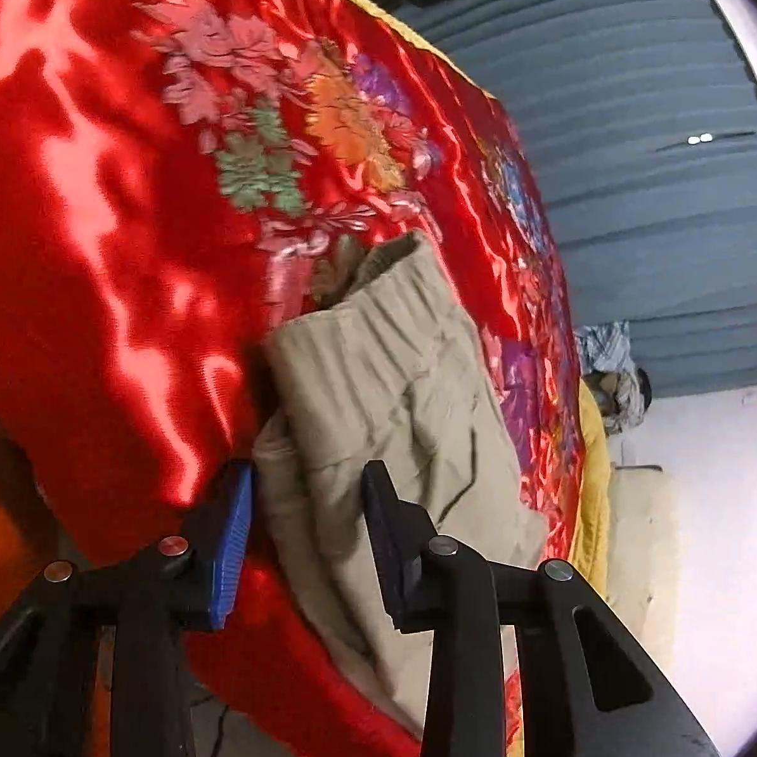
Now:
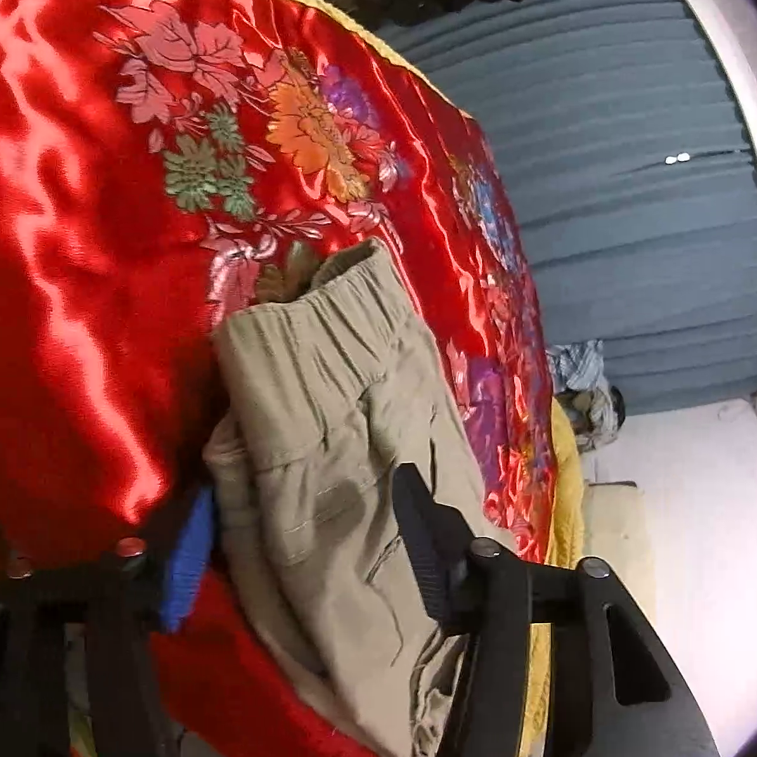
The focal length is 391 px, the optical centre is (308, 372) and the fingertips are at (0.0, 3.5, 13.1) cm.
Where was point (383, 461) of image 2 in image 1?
[425, 453]
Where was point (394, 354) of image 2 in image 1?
[437, 346]
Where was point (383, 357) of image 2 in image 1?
[425, 352]
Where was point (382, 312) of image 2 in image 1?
[425, 307]
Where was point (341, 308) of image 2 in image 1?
[386, 307]
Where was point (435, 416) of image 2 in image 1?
[476, 405]
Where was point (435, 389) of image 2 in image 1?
[476, 379]
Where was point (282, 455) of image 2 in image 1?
[332, 455]
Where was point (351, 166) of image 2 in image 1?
[388, 155]
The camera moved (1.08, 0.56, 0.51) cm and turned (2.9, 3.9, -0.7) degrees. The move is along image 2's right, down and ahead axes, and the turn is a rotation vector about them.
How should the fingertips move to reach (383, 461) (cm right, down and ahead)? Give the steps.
Match in image 1: (425, 453)
Lens distortion: too large to triangulate
Depth ≈ 13.6 cm
Right of the camera = (x - centre x) * depth / focal length = (383 - 308) * 13.6 / 391 = 2.6 cm
Down from the camera = (y - centre y) * depth / focal length = (461 - 372) * 13.6 / 391 = 3.1 cm
From the fingertips = (right, down, depth) - fingertips = (2.6, 3.1, 13.6) - (0.0, 3.5, 13.1) = (2.6, -0.4, 0.5) cm
Between the fingers? maybe
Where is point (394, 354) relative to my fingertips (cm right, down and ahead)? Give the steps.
Match in image 1: (437, 346)
Lens distortion: too large to triangulate
Depth ≈ 16.3 cm
Right of the camera = (x - centre x) * depth / focal length = (394 - 308) * 16.3 / 391 = 3.6 cm
Down from the camera = (y - centre y) * depth / focal length = (354 - 372) * 16.3 / 391 = -0.8 cm
From the fingertips = (right, down, depth) - fingertips = (3.6, -0.8, 16.3) - (0.0, 3.5, 13.1) = (3.6, -4.3, 3.2) cm
Between the fingers? no
